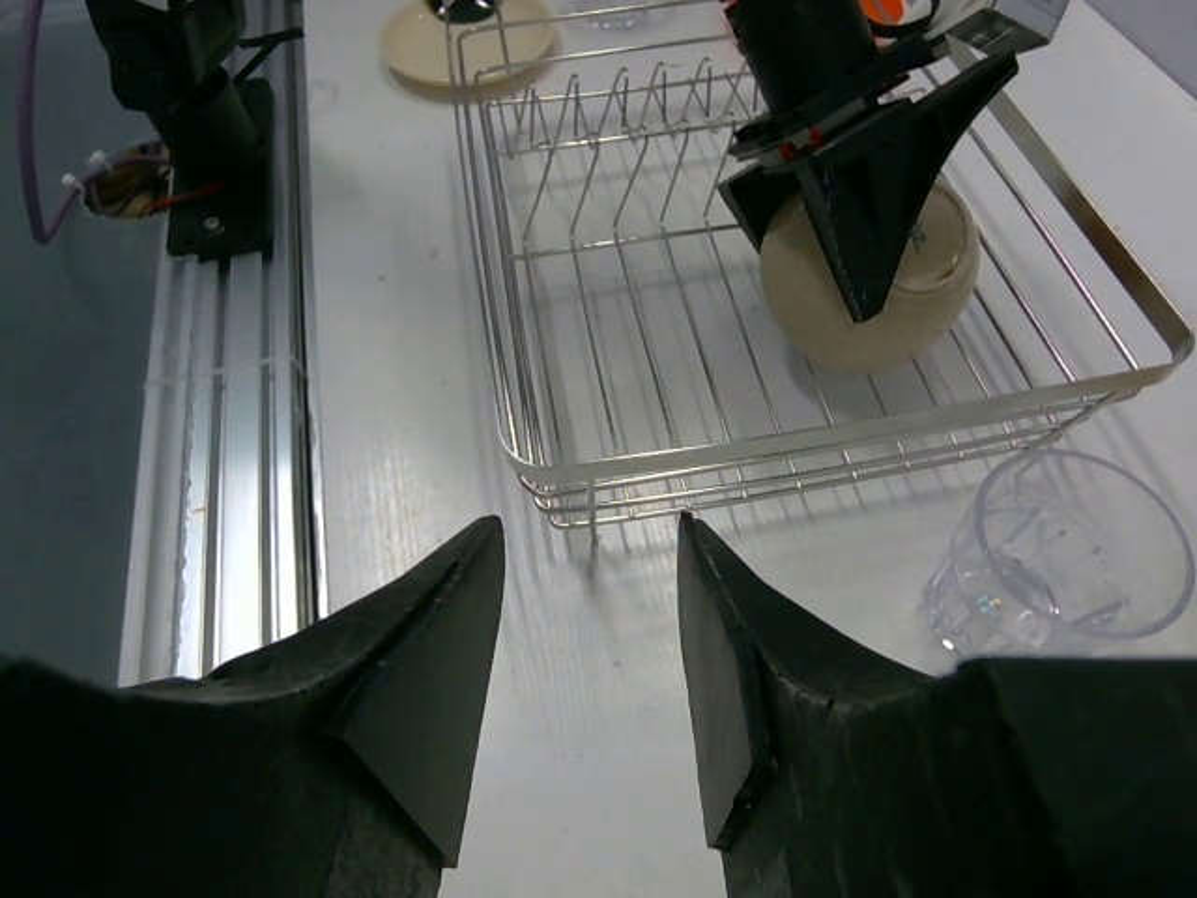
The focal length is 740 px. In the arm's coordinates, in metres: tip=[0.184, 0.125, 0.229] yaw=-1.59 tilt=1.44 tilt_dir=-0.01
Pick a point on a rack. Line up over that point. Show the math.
Rack: pixel (655, 393)
Where the gripper would land: (613, 745)
Error right in the picture ≈ 0.023 m
Error up in the picture ≈ 0.199 m
Picture right, in the arm's axes = (cos(yaw), sin(yaw)) = (cos(-1.59), sin(-1.59)) = (-0.019, -1.000)
Picture up, in the arm's axes = (-sin(yaw), cos(yaw)) = (1.000, -0.019)
Move = error right × picture right + error up × picture up = 0.023 × (-0.019, -1.000) + 0.199 × (1.000, -0.019) = (0.199, -0.027) m
Goal = tip + move = (0.184, 0.125) + (0.199, -0.027) = (0.383, 0.098) m
Length of the move = √(0.199² + (-0.027)²) = 0.201 m
Lined up before the move (within 0.02 m)? 0.201 ≥ 0.02, so no
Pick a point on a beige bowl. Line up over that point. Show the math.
Beige bowl: pixel (941, 262)
Where the gripper would land: (613, 745)
Error right in the picture ≈ 0.161 m
Error up in the picture ≈ 0.206 m
Picture right, in the arm's axes = (cos(yaw), sin(yaw)) = (cos(-1.59), sin(-1.59)) = (-0.019, -1.000)
Picture up, in the arm's axes = (-sin(yaw), cos(yaw)) = (1.000, -0.019)
Move = error right × picture right + error up × picture up = 0.161 × (-0.019, -1.000) + 0.206 × (1.000, -0.019) = (0.203, -0.165) m
Goal = tip + move = (0.184, 0.125) + (0.203, -0.165) = (0.387, -0.040) m
Length of the move = √(0.203² + (-0.165)²) = 0.262 m
Lined up before the move (within 0.02 m)? 0.262 ≥ 0.02, so no
